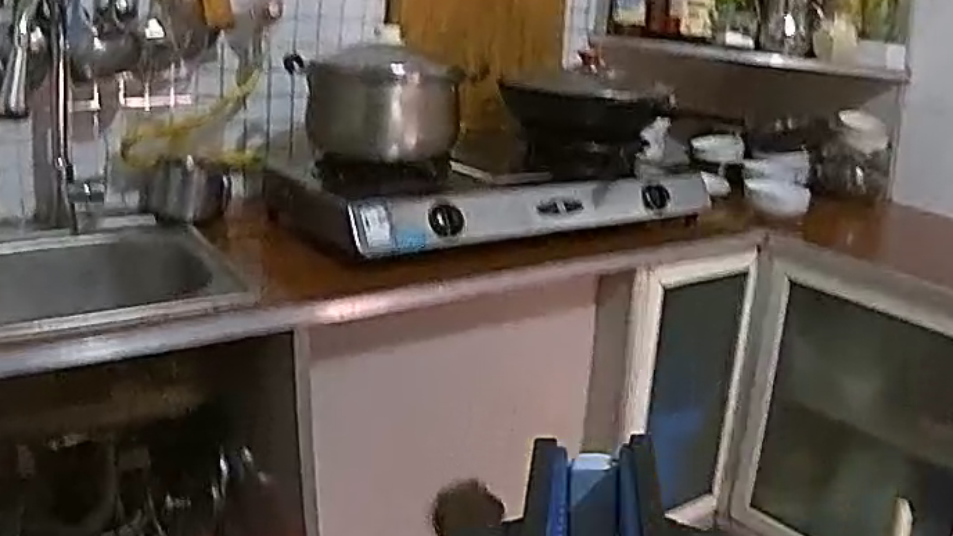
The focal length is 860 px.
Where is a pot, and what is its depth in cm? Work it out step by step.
Location: (378, 100)
Endpoints: (305, 125), (463, 78)
Apparent size = sqrt((463 - 305)^2 + (125 - 78)^2) = 165 px
True size ≈ 25.2 cm
Depth = focal length * true size / apparent size = 860 * 25.2 / 165 = 131.3 cm
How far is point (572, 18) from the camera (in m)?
1.897
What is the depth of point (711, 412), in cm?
164.2
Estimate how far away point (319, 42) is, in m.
1.505
